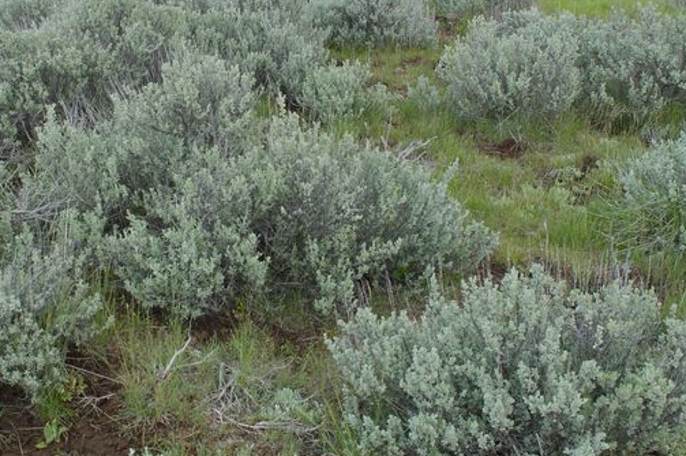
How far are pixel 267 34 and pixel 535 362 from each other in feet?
15.8

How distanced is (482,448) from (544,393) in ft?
1.12

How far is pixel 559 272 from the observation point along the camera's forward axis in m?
3.86

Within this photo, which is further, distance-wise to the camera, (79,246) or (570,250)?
(570,250)

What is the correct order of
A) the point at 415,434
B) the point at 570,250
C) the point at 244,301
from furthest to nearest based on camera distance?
the point at 570,250 → the point at 244,301 → the point at 415,434

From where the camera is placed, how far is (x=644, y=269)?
418 cm

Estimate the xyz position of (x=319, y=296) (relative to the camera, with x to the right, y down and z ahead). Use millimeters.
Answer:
(-118, 330, 3580)

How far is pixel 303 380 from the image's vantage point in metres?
3.14

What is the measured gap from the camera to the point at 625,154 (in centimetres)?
559

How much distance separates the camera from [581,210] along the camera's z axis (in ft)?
15.4

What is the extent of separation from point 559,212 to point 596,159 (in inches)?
41.6

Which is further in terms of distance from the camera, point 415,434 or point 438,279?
point 438,279

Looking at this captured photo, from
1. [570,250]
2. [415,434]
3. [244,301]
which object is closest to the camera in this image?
[415,434]

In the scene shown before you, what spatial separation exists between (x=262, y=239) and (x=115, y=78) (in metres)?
2.55

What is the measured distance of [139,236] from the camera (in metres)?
3.41

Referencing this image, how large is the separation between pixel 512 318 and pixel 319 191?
1227 millimetres

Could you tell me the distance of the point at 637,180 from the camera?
4.58 m

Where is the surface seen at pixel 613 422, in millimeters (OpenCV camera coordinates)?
(926, 667, 2718)

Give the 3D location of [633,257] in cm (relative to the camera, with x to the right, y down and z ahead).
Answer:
(159, 15, 425)

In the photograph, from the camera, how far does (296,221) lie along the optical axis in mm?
3699

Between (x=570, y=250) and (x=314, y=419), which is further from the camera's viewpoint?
(x=570, y=250)

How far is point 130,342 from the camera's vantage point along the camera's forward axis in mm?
3222

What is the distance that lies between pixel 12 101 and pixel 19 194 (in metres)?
1.48
